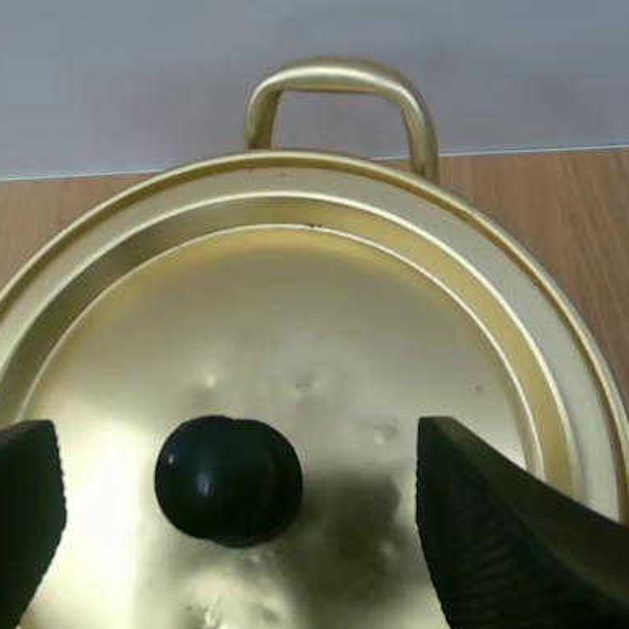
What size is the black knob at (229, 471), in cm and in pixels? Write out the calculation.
Physical size ≈ 2.4 cm
Opposite edges: (219, 542), (238, 418)
Size in pixels = √((238 - 219)² + (542 - 418)²) = 125 px
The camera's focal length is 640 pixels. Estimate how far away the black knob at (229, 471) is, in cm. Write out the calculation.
Distance = focal length · physical size / size in pixels = 640 · 2.4 / 125 = 12.3 cm
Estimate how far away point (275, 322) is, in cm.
16.0
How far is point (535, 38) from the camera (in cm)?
18.9
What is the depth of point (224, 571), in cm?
13.9
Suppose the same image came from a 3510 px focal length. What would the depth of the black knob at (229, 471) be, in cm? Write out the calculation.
Distance = focal length · physical size / size in pixels = 3510 · 2.4 / 125 = 67.4 cm
